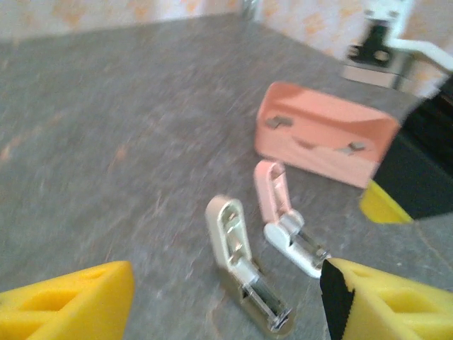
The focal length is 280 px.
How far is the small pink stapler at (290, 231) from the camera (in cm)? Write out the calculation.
Real size ≈ 10.8 cm
Endpoints: (256, 167), (314, 277)
Size in pixels = √((314 − 256)² + (277 − 167)²) = 124 px
Depth = focal length × real size ÷ size in pixels = 280 × 10.8 ÷ 124 = 24.4 cm
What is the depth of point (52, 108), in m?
0.349
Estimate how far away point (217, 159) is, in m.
0.331
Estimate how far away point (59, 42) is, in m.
0.478
